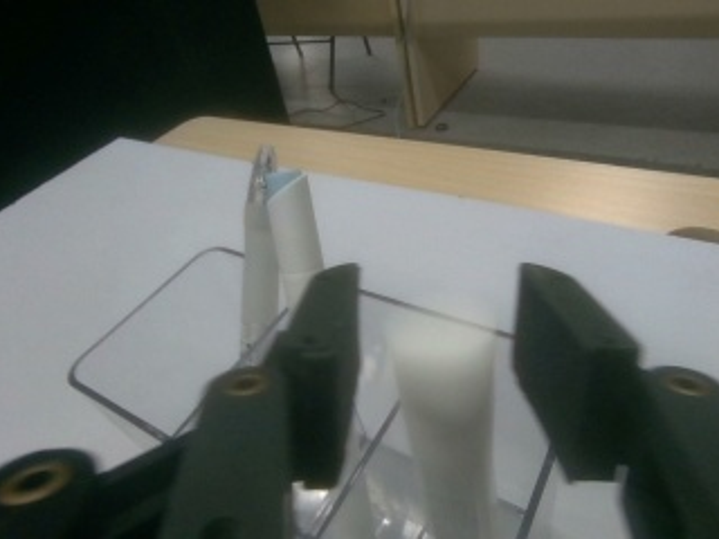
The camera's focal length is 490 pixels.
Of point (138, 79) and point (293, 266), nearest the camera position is point (293, 266).
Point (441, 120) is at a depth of 182.3cm.
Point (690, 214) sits 30.9cm from the camera.
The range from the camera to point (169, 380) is 20.1cm.
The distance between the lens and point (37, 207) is 45.5cm.
